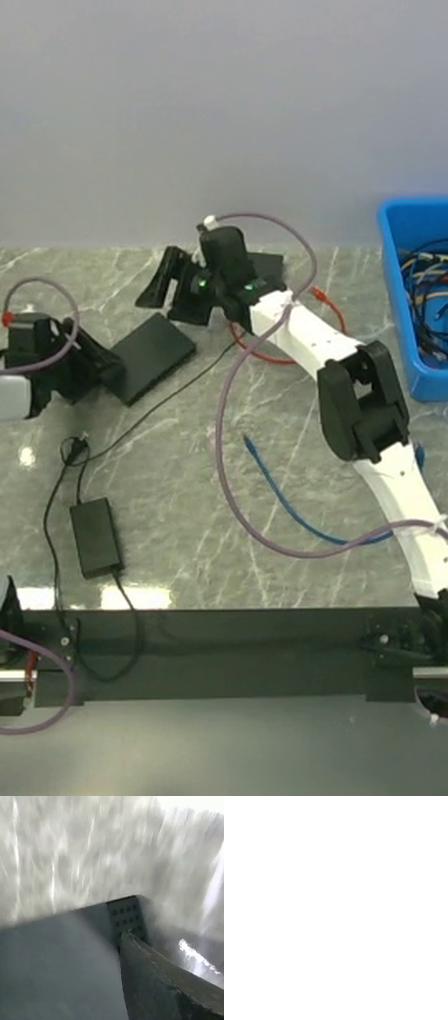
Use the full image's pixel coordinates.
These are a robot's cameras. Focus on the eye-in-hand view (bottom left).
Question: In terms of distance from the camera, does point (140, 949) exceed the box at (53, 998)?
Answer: No.

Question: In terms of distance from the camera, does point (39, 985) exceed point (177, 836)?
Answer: Yes.

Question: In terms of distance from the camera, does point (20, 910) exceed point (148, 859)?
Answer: Yes.

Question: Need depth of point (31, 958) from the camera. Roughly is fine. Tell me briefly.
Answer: Point (31, 958) appears at a camera distance of 20 cm.

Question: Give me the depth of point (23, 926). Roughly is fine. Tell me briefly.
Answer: In this image, the depth of point (23, 926) is roughly 20 cm.

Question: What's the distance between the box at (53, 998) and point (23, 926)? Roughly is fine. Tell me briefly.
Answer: The segment joining the box at (53, 998) and point (23, 926) has a length of 4 cm.

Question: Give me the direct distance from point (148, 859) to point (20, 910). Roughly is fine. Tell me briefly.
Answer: The straight-line distance between point (148, 859) and point (20, 910) is 10 cm.

